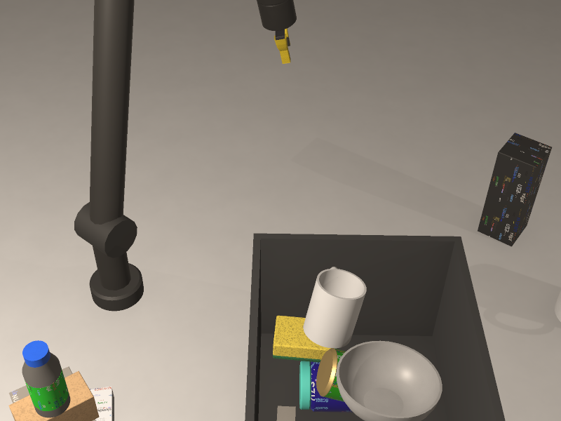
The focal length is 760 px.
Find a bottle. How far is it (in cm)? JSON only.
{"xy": [45, 379], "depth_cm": 91.2}
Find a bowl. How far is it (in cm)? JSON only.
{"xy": [388, 382], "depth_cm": 100.7}
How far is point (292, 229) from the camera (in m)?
1.42
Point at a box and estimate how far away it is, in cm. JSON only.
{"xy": [513, 188], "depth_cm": 132.2}
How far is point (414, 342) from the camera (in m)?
1.23
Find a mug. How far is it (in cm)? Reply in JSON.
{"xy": [332, 310], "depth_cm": 100.6}
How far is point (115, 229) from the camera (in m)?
1.16
